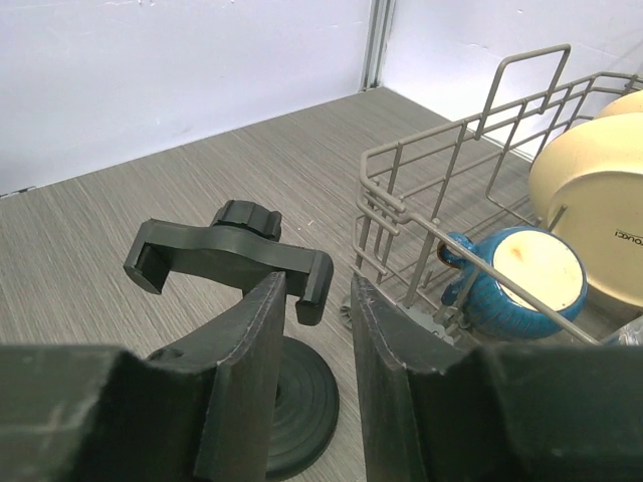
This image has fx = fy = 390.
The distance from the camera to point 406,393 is 4.8 centimetres.
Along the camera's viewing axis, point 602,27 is 50.3 centimetres out.
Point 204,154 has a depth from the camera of 55.9 centimetres.
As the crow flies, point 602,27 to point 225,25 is 51.1 centimetres.
